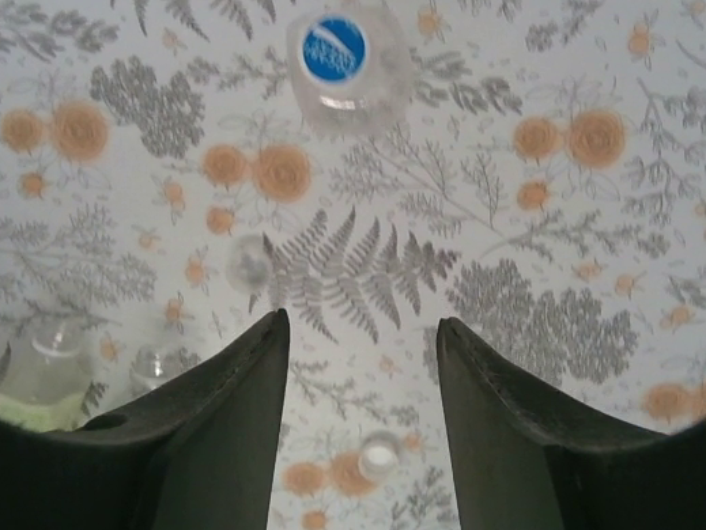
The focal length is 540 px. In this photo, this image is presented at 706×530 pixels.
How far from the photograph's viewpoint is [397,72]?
1.169ft

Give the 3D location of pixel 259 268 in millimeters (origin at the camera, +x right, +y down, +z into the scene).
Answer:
(-68, 2, 392)

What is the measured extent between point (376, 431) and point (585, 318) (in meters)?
0.178

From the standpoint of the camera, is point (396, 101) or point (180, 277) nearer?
point (396, 101)

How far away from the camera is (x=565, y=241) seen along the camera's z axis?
37.2 cm

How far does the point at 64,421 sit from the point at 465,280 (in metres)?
0.305

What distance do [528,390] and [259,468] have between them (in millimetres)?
56

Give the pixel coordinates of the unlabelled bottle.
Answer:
[339, 108]

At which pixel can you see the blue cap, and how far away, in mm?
(333, 49), 204 mm

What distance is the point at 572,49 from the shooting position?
34.5 centimetres

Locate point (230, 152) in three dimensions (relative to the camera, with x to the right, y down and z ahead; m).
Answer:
(-0.086, -0.079, 0.376)

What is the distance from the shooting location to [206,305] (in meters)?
0.401

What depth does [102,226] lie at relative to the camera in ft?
1.292

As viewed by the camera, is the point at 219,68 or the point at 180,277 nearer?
the point at 219,68

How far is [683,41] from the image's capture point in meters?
0.339

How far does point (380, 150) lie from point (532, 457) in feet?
1.058

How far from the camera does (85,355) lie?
417mm

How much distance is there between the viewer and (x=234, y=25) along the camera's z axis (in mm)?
357

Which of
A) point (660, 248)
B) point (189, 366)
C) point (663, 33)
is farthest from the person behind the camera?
point (189, 366)
